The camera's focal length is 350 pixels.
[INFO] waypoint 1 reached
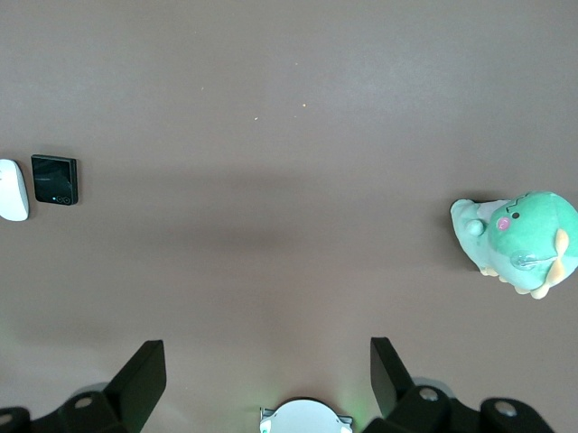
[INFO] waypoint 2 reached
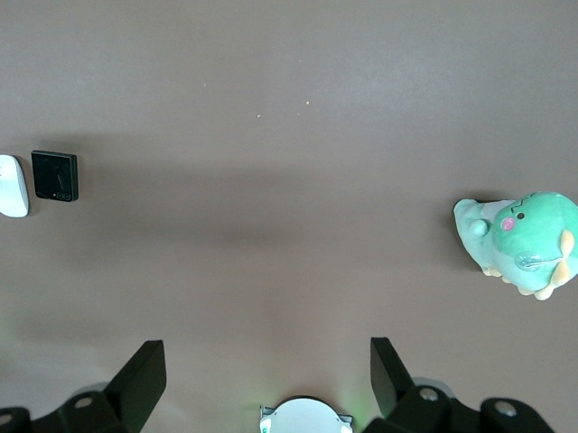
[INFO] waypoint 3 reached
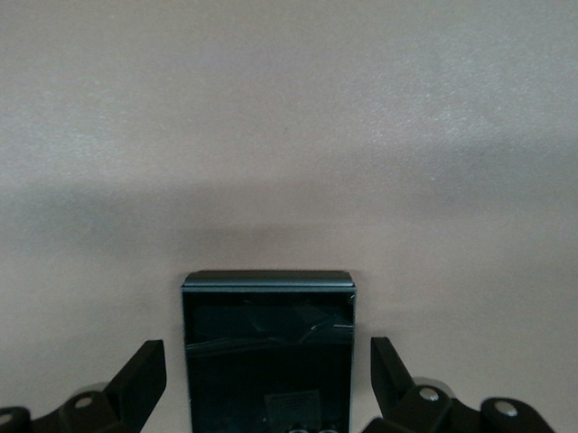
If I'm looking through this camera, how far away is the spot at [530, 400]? Somewhere near 16.9 centimetres.
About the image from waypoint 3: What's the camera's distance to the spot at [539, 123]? 14.9 centimetres from the camera.
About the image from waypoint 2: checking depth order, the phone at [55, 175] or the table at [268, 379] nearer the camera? Looks like the phone.
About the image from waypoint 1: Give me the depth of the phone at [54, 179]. It's about 60.6 centimetres away.
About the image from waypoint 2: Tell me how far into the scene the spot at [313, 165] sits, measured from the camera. 57.8 centimetres or so.
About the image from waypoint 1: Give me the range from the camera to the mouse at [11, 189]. 61.2 centimetres from the camera.
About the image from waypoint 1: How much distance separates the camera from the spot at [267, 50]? 53.8 centimetres.
